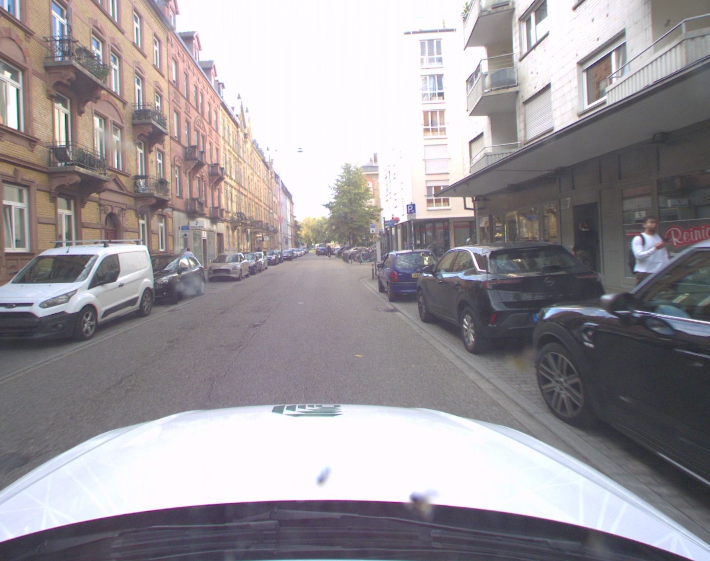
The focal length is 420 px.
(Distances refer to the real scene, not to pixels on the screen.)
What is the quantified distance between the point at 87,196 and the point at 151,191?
6.72 meters

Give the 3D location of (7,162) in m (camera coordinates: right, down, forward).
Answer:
(-10.26, -3.40, 10.86)

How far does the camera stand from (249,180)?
52803 millimetres

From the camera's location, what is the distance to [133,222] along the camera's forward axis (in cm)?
1897

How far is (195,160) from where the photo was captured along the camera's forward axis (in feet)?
87.5

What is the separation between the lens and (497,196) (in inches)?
703

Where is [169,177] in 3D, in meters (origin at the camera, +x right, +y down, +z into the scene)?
(-11.30, -6.12, 23.70)

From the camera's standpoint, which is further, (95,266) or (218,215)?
(218,215)

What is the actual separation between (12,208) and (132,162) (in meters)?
8.38

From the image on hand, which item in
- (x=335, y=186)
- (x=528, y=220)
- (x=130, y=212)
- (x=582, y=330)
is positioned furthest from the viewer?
(x=335, y=186)

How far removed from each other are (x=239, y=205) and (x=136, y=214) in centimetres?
2652

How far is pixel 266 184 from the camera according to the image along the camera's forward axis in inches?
2676

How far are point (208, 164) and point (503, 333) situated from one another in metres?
31.6

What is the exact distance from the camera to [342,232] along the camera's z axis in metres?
54.0

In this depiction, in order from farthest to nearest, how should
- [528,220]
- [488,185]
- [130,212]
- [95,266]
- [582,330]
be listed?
[528,220] → [130,212] → [488,185] → [95,266] → [582,330]

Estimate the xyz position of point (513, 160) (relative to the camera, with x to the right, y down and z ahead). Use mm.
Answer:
(4274, -3316, 12040)

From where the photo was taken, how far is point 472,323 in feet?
19.9

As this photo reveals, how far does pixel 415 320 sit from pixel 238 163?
41077 mm

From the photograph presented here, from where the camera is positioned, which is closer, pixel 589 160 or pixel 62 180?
pixel 589 160

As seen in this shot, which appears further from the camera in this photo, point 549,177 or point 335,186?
point 335,186

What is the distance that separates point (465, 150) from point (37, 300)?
18071 mm

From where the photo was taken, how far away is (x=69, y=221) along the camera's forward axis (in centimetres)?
1443

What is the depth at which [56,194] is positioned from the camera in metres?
13.1
